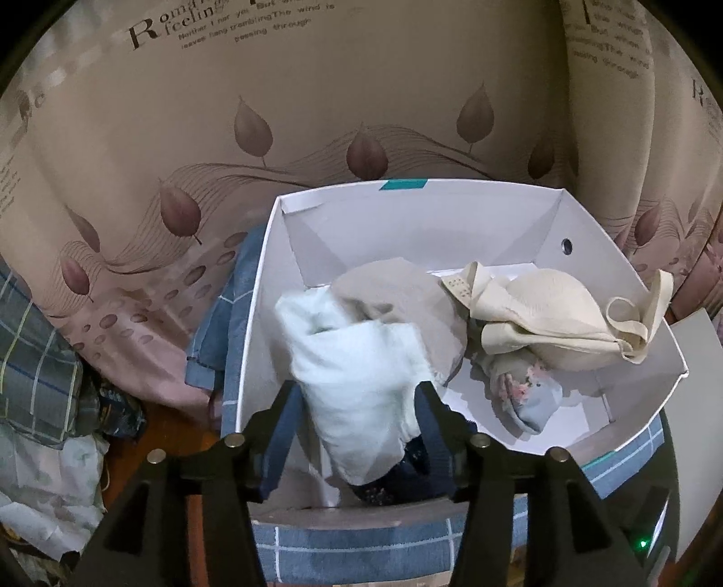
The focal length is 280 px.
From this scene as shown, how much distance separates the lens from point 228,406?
0.219 meters

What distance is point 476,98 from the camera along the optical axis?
9.66 inches

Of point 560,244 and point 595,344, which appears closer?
point 595,344

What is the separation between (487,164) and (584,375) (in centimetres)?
31.9

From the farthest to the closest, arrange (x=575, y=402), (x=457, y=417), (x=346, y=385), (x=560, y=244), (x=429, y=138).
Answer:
(x=429, y=138) → (x=560, y=244) → (x=575, y=402) → (x=346, y=385) → (x=457, y=417)

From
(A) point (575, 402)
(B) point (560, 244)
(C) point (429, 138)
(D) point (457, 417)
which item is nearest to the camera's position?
(D) point (457, 417)

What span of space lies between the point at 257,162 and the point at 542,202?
1.190 feet

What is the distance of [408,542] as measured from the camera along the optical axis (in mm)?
142

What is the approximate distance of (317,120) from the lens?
0.950 feet

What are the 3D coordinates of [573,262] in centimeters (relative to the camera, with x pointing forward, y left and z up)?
(22.8, -23.0, 5.1)

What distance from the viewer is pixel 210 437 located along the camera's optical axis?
2.087 ft

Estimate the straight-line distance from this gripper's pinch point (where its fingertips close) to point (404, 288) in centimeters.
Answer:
10.5

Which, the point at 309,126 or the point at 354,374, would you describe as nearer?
the point at 354,374

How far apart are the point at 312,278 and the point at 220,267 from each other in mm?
239

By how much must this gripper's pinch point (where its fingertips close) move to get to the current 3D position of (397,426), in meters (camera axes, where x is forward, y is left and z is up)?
(0.003, -0.021, -0.025)

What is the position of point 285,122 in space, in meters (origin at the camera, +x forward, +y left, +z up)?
(0.287, 0.092, 0.240)

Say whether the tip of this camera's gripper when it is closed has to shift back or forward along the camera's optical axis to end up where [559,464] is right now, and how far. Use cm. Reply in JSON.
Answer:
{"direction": "back", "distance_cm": 7.4}

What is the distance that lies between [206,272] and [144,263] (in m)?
0.114

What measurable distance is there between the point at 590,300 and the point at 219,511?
0.241 m

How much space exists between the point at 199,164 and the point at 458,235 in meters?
0.345

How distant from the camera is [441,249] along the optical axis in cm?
27.0

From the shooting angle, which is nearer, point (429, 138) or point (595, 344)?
point (595, 344)

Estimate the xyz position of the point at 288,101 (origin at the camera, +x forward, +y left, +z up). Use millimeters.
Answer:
(260, 83, 255)

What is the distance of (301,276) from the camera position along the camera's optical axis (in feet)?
0.912

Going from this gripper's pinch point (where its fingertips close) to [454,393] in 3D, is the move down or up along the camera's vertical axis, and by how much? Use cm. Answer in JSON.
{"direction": "down", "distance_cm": 3.5}

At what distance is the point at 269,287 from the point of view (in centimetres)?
17.1

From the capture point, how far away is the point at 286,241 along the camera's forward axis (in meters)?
0.229
